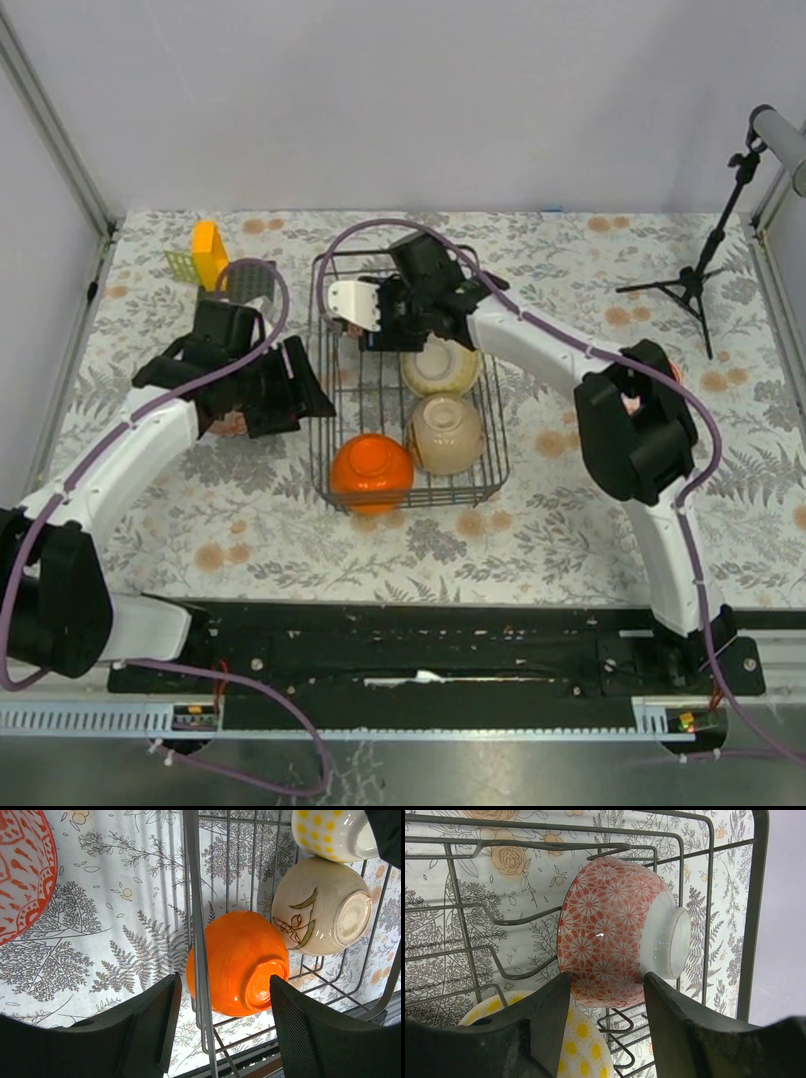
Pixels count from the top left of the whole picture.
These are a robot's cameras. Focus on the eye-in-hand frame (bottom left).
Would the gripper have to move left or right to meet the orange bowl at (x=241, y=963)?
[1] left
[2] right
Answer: 2
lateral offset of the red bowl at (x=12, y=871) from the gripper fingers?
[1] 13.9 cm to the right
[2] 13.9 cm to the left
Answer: 2
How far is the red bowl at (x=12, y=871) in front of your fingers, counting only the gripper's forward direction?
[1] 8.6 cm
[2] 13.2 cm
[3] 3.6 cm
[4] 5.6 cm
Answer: 4
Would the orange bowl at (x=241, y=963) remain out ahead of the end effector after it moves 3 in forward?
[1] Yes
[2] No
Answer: 2
